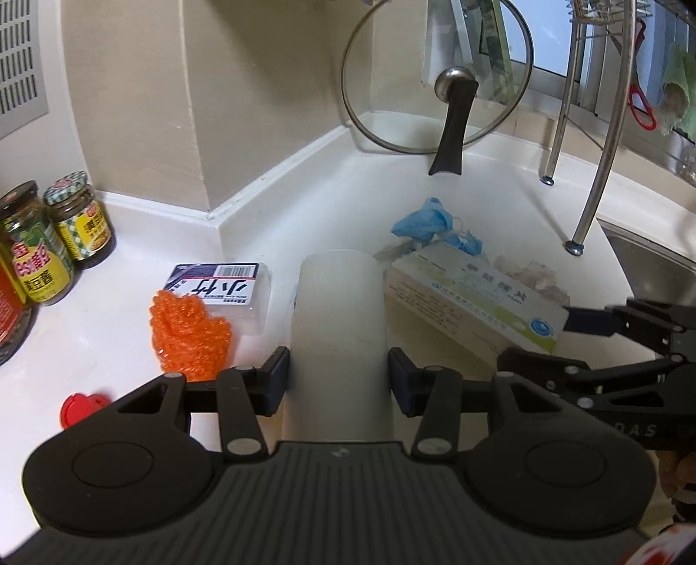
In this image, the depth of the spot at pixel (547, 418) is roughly 62 millimeters.
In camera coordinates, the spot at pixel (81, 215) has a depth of 258 millimeters.
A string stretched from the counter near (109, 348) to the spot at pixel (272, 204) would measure 211 millimeters.
